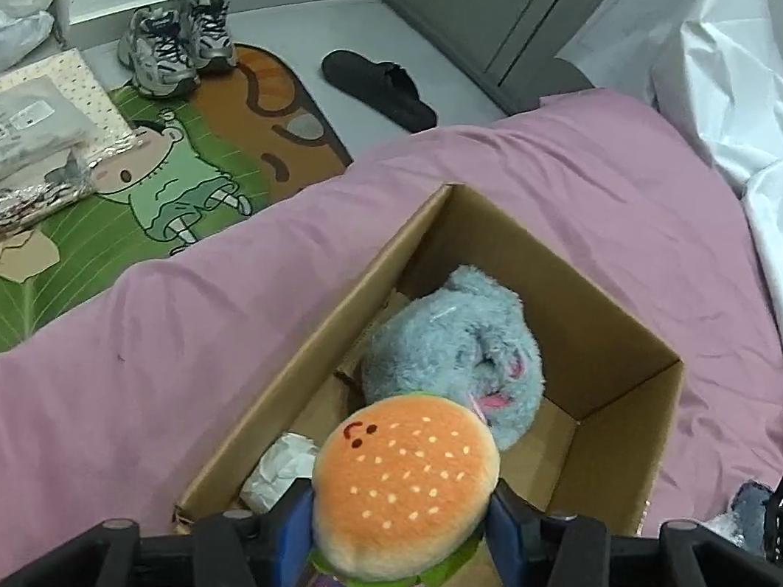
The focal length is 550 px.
How wide is the burger plush at (402,481), for grasping purposes? A rough figure will do. Answer: Around 43 millimetres, I'd say.
Find which of the fluffy grey-blue plush at (464,344) and the burger plush at (402,481) lies farther from the camera. Answer: It would be the fluffy grey-blue plush.
